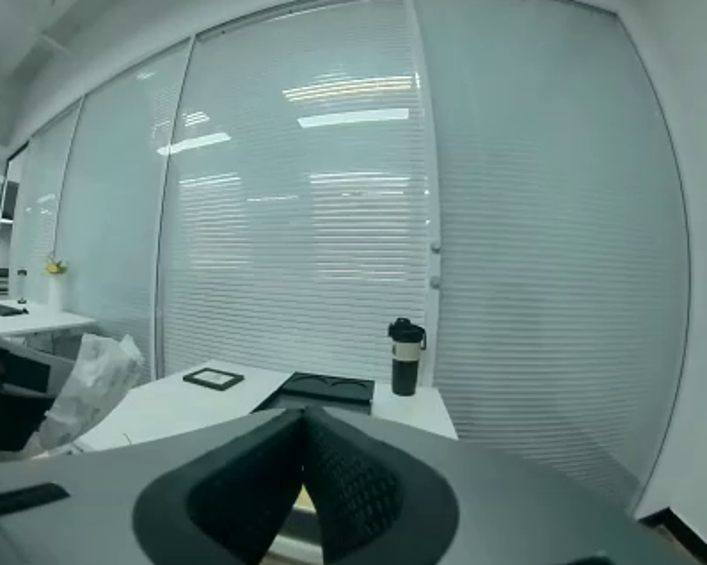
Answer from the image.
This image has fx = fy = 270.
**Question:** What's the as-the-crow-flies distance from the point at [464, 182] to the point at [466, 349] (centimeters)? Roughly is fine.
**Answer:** roughly 50 centimeters

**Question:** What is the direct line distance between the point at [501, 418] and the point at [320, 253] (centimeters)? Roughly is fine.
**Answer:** roughly 77 centimeters

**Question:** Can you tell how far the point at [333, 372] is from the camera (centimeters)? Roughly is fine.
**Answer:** roughly 83 centimeters

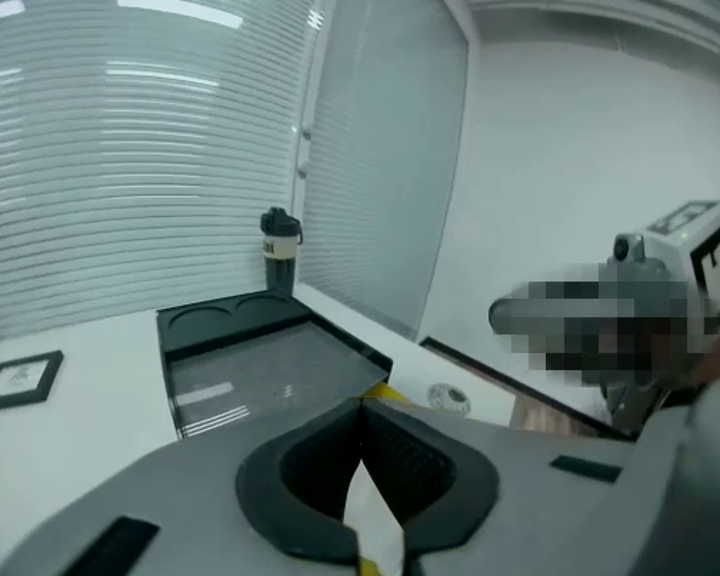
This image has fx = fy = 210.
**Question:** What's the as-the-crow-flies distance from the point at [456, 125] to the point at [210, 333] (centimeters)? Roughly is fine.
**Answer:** roughly 151 centimeters

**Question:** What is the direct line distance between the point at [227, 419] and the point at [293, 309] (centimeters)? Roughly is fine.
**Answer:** roughly 18 centimeters

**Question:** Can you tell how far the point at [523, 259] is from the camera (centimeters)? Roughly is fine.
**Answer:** roughly 106 centimeters

